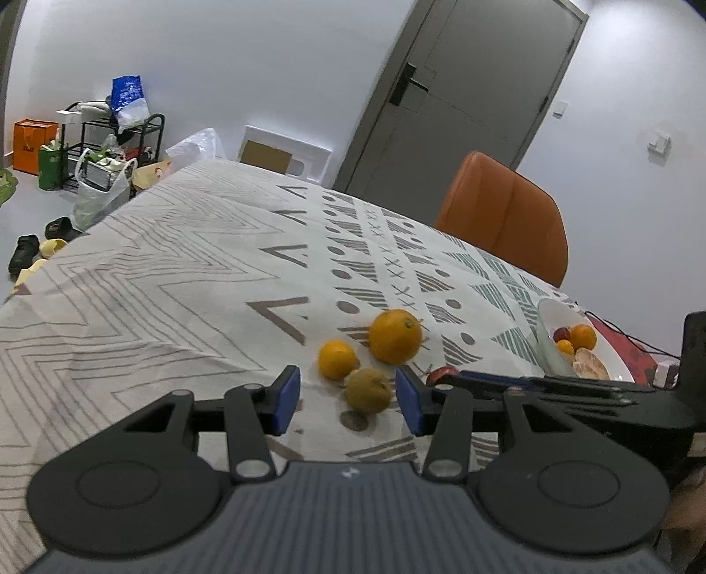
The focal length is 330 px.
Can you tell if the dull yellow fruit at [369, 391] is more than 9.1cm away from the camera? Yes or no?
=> yes
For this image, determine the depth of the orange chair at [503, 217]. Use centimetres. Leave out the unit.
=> 79.1
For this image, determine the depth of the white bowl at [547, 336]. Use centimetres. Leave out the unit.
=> 29.7
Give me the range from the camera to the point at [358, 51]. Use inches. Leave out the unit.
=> 49.2
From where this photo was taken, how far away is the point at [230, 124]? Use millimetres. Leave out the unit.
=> 1428
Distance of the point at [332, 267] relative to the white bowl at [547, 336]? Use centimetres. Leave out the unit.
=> 23.2
